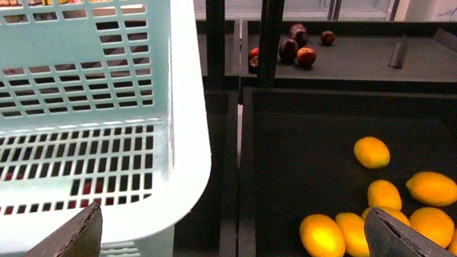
Input: The small yellow fruit at pixel column 320, row 233 sideways from the fingers: how far?
(A) right: 16 cm (B) left: 16 cm
Output: A
Input: How far away along the pointing direction is the small yellow fruit at pixel column 320, row 233 from the gripper fingertips?
(A) 28 cm (B) 19 cm
Output: A
